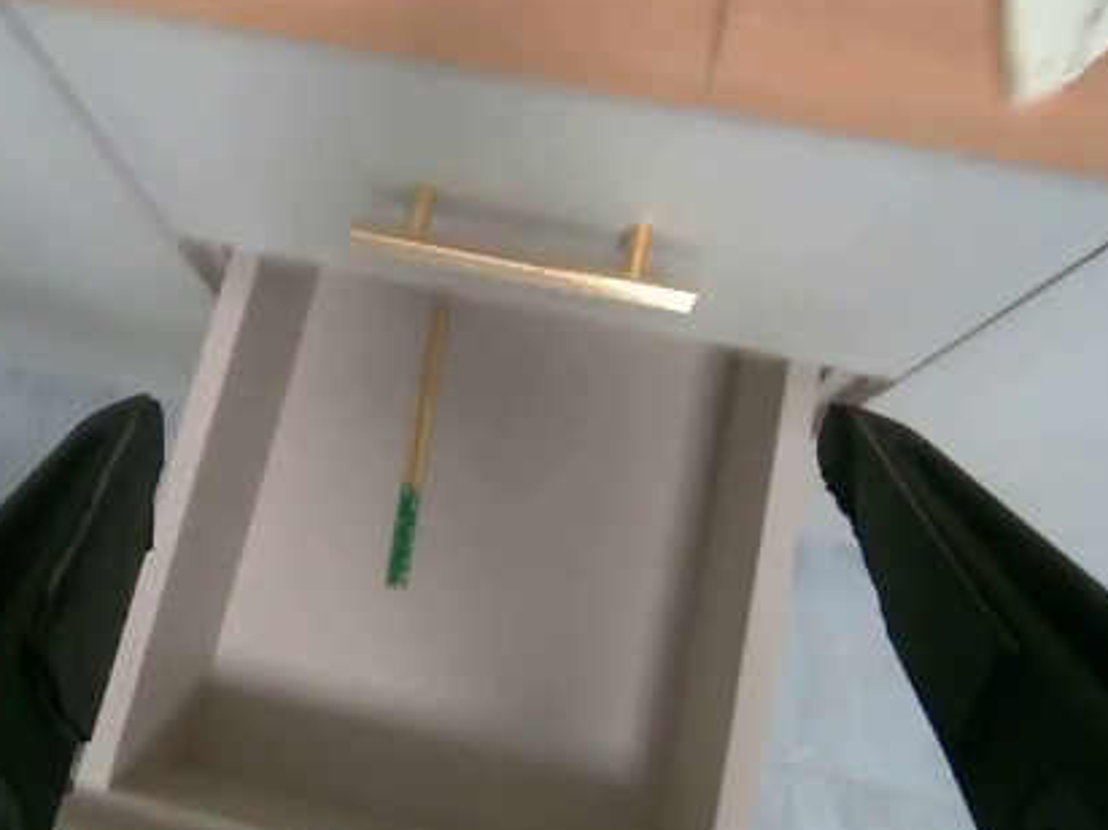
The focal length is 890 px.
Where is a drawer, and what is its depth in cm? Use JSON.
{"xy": [853, 246], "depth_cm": 33.9}
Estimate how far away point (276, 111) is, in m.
0.331
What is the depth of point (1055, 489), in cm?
58.8
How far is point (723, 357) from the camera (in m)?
0.624
